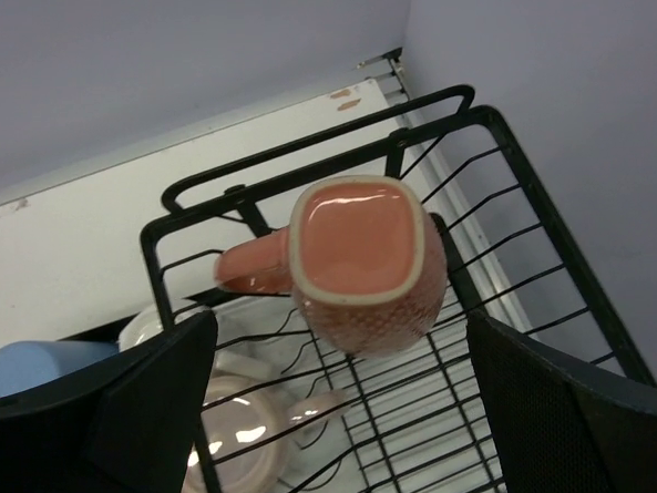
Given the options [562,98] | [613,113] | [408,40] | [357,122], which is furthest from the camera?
[408,40]

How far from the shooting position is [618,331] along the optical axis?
210mm

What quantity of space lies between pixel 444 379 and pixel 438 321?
0.06 m

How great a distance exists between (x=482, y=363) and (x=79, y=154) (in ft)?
1.81

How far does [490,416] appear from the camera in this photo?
0.391 ft

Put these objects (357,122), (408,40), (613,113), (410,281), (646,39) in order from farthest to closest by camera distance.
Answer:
(408,40), (613,113), (646,39), (357,122), (410,281)

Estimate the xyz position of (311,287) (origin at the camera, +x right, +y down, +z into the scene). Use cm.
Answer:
(-0.6, 1.5, 16.1)

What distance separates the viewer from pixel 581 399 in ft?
0.24

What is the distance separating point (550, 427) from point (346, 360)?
0.34 meters

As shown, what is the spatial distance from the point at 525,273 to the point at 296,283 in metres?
0.37

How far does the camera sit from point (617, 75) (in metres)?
0.28

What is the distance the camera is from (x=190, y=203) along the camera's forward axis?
506mm

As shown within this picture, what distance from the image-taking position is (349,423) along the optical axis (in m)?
0.40

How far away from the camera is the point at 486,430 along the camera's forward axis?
1.321 feet

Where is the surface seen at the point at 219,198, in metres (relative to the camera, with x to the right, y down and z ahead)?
(-0.058, -0.025, 0.234)

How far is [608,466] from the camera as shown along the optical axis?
6.5 centimetres

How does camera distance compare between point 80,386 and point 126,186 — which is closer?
point 80,386

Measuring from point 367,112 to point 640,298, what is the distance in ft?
1.16

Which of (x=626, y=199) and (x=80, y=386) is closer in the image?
(x=80, y=386)

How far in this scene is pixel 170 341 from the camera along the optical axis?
0.11 m

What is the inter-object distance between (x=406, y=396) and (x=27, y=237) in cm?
45.3

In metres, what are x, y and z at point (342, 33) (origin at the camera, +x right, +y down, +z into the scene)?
(0.017, -0.253, 0.519)

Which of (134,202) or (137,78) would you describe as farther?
(134,202)
